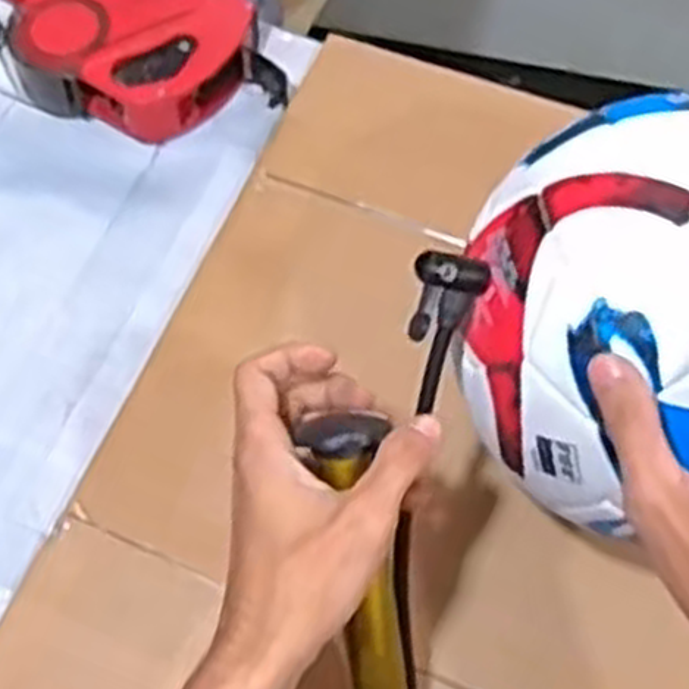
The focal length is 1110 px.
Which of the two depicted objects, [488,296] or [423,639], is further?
[423,639]

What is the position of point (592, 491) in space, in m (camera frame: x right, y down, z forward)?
(0.109, 0.065, 0.495)

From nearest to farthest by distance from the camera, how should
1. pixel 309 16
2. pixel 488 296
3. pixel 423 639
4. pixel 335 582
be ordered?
1. pixel 335 582
2. pixel 488 296
3. pixel 423 639
4. pixel 309 16

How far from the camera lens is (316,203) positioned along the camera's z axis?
70.1 centimetres

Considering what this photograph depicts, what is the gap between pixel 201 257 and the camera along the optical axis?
717 mm

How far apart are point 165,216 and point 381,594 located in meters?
0.33

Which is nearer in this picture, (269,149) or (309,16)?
(269,149)

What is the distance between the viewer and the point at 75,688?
604mm

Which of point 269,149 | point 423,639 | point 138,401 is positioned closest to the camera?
point 423,639

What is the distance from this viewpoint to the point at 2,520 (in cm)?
63.0

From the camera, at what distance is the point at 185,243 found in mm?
723

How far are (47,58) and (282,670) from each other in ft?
1.51

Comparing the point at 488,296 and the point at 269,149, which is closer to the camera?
the point at 488,296

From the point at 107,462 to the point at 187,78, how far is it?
0.857 feet

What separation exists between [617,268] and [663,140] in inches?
2.58

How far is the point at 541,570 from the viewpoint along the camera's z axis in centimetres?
61.3

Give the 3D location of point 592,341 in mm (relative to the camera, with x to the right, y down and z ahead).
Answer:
(102, -1, 465)

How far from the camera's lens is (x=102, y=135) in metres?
0.76

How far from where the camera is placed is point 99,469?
0.64 m

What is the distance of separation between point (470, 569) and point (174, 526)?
167mm

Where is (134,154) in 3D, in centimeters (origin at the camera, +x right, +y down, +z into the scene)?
(-14.4, -13.0, 75.3)

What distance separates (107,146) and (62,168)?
0.04 metres

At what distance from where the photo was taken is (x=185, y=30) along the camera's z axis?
0.74m
